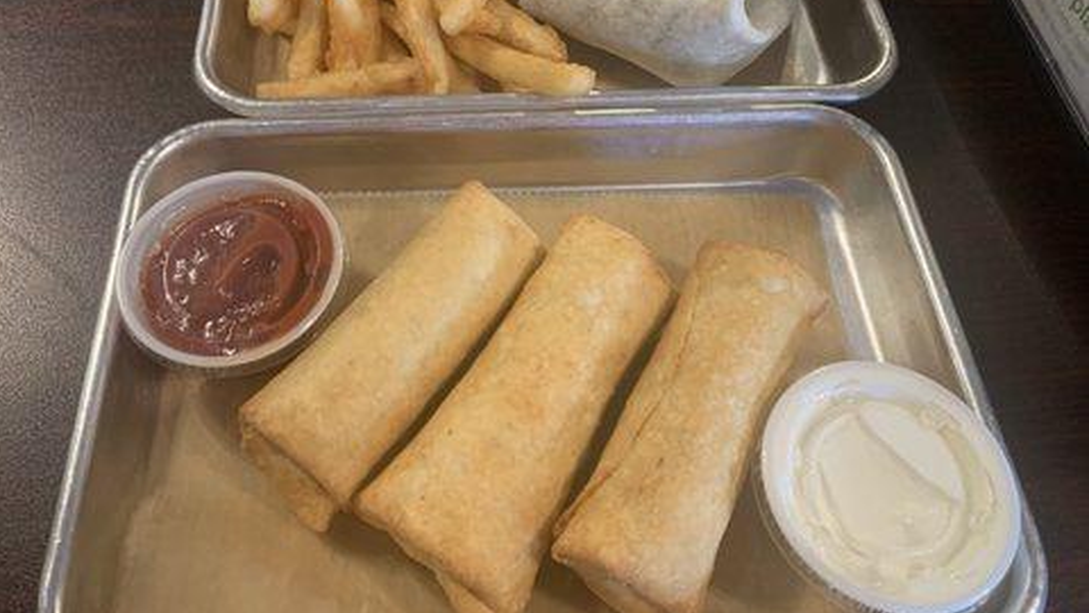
- the plastic sauce cup at (175, 219) width estimate (millimeters): 69
- the plastic sauce cup at (175, 219) distance to camera (millimeters): 409
